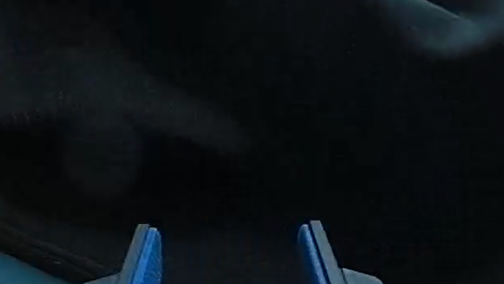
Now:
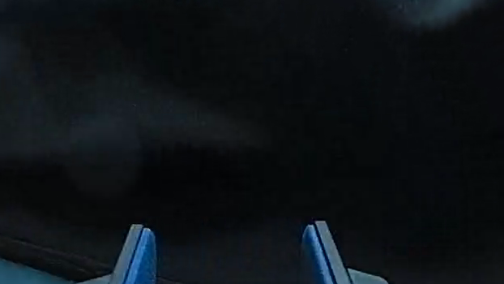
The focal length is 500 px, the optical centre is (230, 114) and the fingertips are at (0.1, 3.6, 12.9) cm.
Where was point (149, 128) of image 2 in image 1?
[134, 108]
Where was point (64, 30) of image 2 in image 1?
out of view
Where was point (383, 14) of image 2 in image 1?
[394, 31]
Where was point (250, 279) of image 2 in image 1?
out of view
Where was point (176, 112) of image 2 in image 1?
[157, 97]
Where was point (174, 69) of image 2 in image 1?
[161, 51]
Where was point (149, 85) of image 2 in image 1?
[131, 64]
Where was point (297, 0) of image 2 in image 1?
[304, 1]
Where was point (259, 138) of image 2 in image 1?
[256, 135]
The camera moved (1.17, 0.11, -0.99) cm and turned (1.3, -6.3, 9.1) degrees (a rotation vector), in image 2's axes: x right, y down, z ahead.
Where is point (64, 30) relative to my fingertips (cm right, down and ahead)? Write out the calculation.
Same point in image 1: out of view, so can't triangulate
Estimated depth ≈ 21.0 cm
Right of the camera ≈ -7.3 cm
Down from the camera ≈ -3.7 cm
From the fingertips = (right, down, depth) − fingertips = (-7.3, -3.7, 21.0) − (0.1, 3.6, 12.9) = (-7.4, -7.3, 8.1) cm
Would closing now pinch that exact spot? no
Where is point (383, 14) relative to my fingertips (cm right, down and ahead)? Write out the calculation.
Same point in image 1: (394, 31)
Lens distortion: small
Without the rotation = (394, 31) rotated by (-1.3, 6.3, -9.1) degrees = (441, 9)
Shift in x = 441 − 383 = 58 px
Pixels from centre = 441 − 230 = 211 px
Depth = (focal length × move right − pixels from centre × move ahead) ÷ shift = (500 × 1.17 − 211 × (-0.99)) ÷ 58 = (585 − (-208.89)) ÷ 58 = 793.89 ÷ 58 = 13.7 cm
Right of the camera ≈ 4.4 cm
Down from the camera ≈ -2.9 cm
From the fingertips = (right, down, depth) − fingertips = (4.4, -2.9, 13.7) − (0.1, 3.6, 12.9) = (4.3, -6.5, 0.8) cm
Would closing now pinch that exact spot? no
